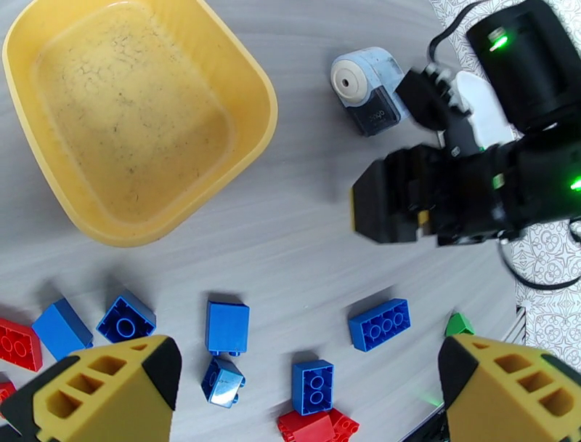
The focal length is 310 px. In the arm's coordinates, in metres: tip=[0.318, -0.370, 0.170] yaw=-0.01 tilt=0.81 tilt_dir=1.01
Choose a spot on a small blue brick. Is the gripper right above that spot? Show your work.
Small blue brick: pixel (311, 376)
Spot straight below the gripper: (210, 310)
Gap right in the picture ~ 0.086 m
Gap up in the picture ~ -0.063 m
Picture right, in the arm's axes = (cos(yaw), sin(yaw)) = (cos(-0.01), sin(-0.01)) = (1.000, -0.010)
Picture up, in the arm's axes = (-sin(yaw), cos(yaw)) = (0.010, 1.000)
Move = gap right * picture right + gap up * picture up = 0.086 * (1.000, -0.010) + (-0.063) * (0.010, 1.000) = (0.085, -0.064) m
Goal = tip + move = (0.318, -0.370) + (0.085, -0.064) = (0.403, -0.434) m
Distance to move = sqrt(0.085**2 + (-0.064)**2) = 0.106 m
Lined up (within 0.02 m)? 0.106 >= 0.02, so no
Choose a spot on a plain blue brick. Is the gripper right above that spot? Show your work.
Plain blue brick: pixel (226, 320)
Spot straight below the gripper: (210, 310)
Gap right in the picture ~ 0.013 m
Gap up in the picture ~ -0.007 m
Picture right, in the arm's axes = (cos(yaw), sin(yaw)) = (cos(-0.01), sin(-0.01)) = (1.000, -0.010)
Picture up, in the arm's axes = (-sin(yaw), cos(yaw)) = (0.010, 1.000)
Move = gap right * picture right + gap up * picture up = 0.013 * (1.000, -0.010) + (-0.007) * (0.010, 1.000) = (0.013, -0.007) m
Goal = tip + move = (0.318, -0.370) + (0.013, -0.007) = (0.331, -0.377) m
Distance to move = sqrt(0.013**2 + (-0.007)**2) = 0.015 m
Lined up (within 0.02 m)? 0.015 < 0.02, so yes
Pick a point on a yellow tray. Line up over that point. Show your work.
Yellow tray: pixel (144, 105)
Spot straight below the gripper: (210, 310)
Gap right in the picture ~ -0.068 m
Gap up in the picture ~ 0.159 m
Picture right, in the arm's axes = (cos(yaw), sin(yaw)) = (cos(-0.01), sin(-0.01)) = (1.000, -0.010)
Picture up, in the arm's axes = (-sin(yaw), cos(yaw)) = (0.010, 1.000)
Move = gap right * picture right + gap up * picture up = -0.068 * (1.000, -0.010) + 0.159 * (0.010, 1.000) = (-0.066, 0.160) m
Goal = tip + move = (0.318, -0.370) + (-0.066, 0.160) = (0.252, -0.210) m
Distance to move = sqrt((-0.066)**2 + 0.160**2) = 0.173 m
Lined up before the move (within 0.02 m)? 0.173 >= 0.02, so no
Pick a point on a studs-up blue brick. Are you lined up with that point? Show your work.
Studs-up blue brick: pixel (388, 320)
Spot straight below the gripper: (210, 310)
Gap right in the picture ~ 0.169 m
Gap up in the picture ~ -0.019 m
Picture right, in the arm's axes = (cos(yaw), sin(yaw)) = (cos(-0.01), sin(-0.01)) = (1.000, -0.010)
Picture up, in the arm's axes = (-sin(yaw), cos(yaw)) = (0.010, 1.000)
Move = gap right * picture right + gap up * picture up = 0.169 * (1.000, -0.010) + (-0.019) * (0.010, 1.000) = (0.169, -0.021) m
Goal = tip + move = (0.318, -0.370) + (0.169, -0.021) = (0.487, -0.391) m
Distance to move = sqrt(0.169**2 + (-0.021)**2) = 0.170 m
Lined up (within 0.02 m)? 0.170 >= 0.02, so no
